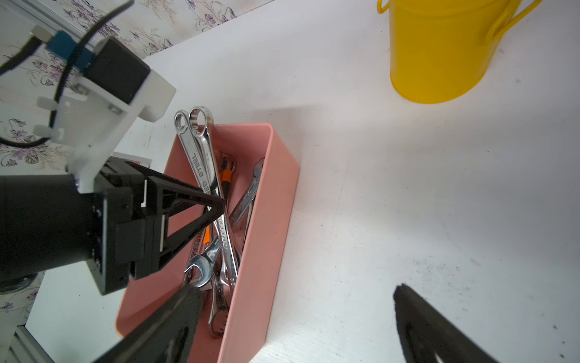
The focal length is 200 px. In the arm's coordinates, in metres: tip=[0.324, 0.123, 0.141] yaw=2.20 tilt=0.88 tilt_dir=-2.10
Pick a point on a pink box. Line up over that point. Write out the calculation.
Pink box: at (250, 141)
Spot straight below the gripper: (347, 273)
Error right in the image ≈ -0.097 m
Error up in the image ≈ 0.141 m
Image right, in the arm's axes = (cos(yaw), sin(yaw)) = (cos(2.20), sin(2.20)) = (-0.589, 0.808)
Image up, in the arm's axes = (-sin(yaw), cos(yaw)) = (-0.808, -0.589)
Move = error right × image right + error up × image up = -0.097 × (-0.589, 0.808) + 0.141 × (-0.808, -0.589) = (-0.057, -0.161) m
Target = tip + move = (0.324, 0.123) + (-0.057, -0.161) = (0.267, -0.038) m
Length of the move = √((-0.057)² + (-0.161)²) = 0.171 m
Already lined up (within 0.02 m)? 0.171 ≥ 0.02, so no
